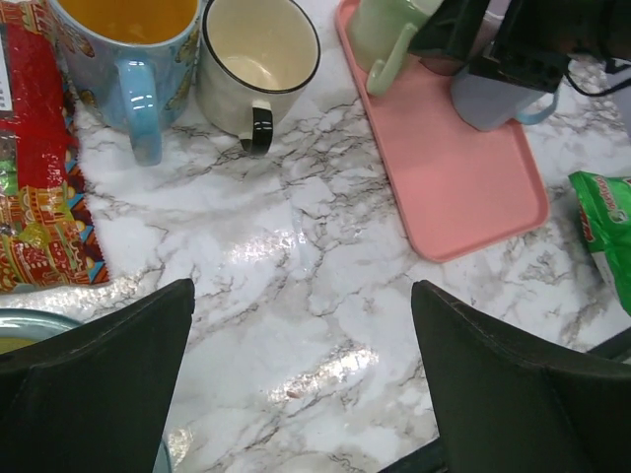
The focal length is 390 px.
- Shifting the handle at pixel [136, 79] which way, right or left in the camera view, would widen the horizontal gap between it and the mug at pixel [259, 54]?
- left
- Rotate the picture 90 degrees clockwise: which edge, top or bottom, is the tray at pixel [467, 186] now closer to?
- bottom
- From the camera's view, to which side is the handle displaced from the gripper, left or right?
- left
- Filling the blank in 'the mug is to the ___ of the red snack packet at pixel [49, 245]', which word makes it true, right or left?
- right
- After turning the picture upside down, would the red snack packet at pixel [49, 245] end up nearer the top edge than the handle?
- yes
